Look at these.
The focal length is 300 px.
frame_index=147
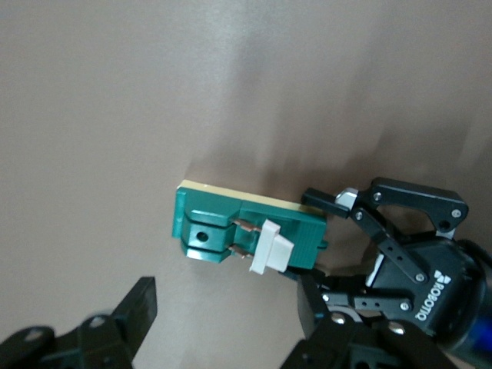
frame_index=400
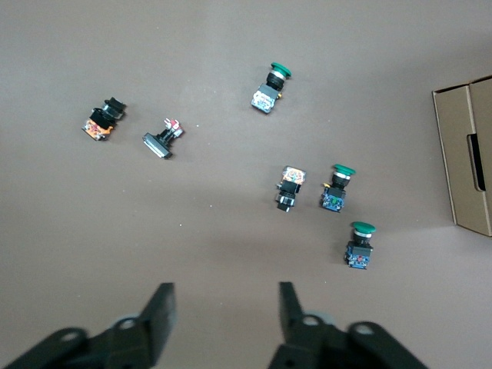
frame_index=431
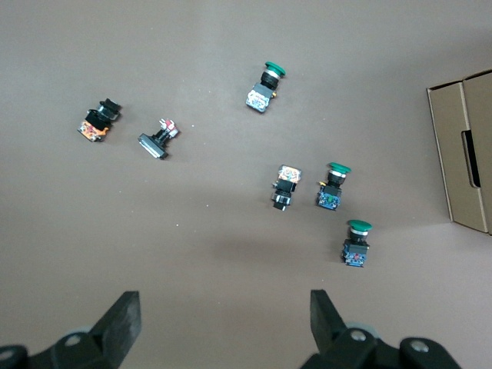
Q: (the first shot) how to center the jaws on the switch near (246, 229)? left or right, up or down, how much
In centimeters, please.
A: 1.0 cm to the right and 2.2 cm up, then it's aligned.
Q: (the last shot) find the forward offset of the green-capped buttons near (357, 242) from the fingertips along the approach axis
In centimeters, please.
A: About 34.6 cm.
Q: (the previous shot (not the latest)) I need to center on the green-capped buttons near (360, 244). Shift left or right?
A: I'd say right.
